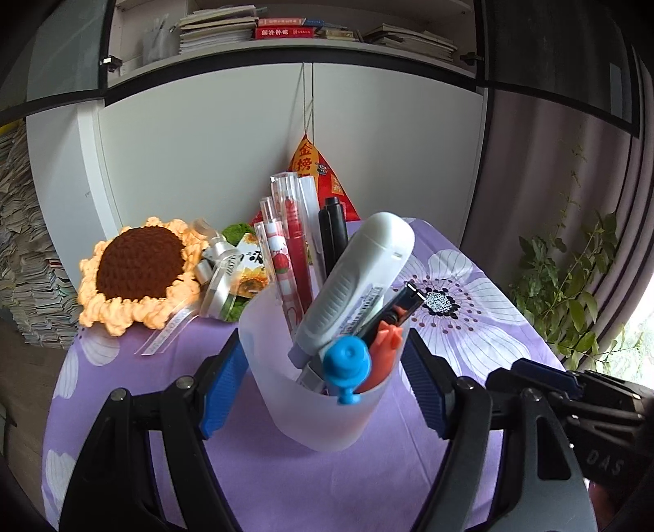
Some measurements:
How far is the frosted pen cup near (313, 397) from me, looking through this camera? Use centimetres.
It's roughly 9 centimetres from the lens.
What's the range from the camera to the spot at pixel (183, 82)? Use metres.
Depth: 0.35 metres.
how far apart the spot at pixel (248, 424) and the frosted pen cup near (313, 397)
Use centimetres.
~11 centimetres
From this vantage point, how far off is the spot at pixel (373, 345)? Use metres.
0.09 metres from the camera.
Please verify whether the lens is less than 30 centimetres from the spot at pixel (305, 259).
yes
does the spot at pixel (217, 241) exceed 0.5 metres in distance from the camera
no
